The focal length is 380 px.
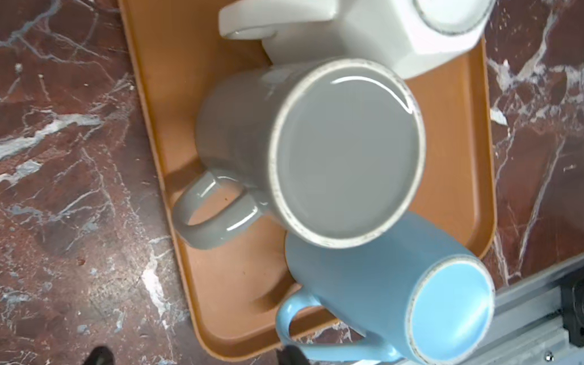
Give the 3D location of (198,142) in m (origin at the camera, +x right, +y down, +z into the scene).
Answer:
(-0.062, -0.025, 0.245)

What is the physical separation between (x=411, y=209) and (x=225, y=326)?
0.175 m

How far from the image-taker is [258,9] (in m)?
0.198

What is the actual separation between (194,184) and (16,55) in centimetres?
13.1

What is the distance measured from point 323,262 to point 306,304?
0.154 feet

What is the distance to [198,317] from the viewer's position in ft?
0.904

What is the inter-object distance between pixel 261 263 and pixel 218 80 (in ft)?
0.426

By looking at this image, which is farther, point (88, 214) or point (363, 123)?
point (88, 214)

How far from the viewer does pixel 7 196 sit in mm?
203

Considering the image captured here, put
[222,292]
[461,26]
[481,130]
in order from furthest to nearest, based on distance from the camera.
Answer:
1. [481,130]
2. [222,292]
3. [461,26]

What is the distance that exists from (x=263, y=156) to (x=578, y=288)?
41.5 cm

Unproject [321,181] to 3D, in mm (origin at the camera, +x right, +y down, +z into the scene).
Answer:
(10, -1, 168)

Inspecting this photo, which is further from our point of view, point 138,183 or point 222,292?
point 222,292

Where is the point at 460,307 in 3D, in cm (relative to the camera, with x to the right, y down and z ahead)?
(8.2, 5.9, 23.1)

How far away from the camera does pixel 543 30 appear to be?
38.8cm

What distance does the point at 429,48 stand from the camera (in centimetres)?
18.7

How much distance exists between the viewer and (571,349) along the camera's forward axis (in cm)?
47.4

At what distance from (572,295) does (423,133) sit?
13.82 inches

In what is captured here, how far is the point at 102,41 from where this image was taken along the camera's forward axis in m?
0.214

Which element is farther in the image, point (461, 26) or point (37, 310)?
point (37, 310)

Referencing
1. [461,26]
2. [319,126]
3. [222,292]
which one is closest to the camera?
[319,126]

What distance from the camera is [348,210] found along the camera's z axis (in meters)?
0.177

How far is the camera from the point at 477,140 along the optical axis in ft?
1.200
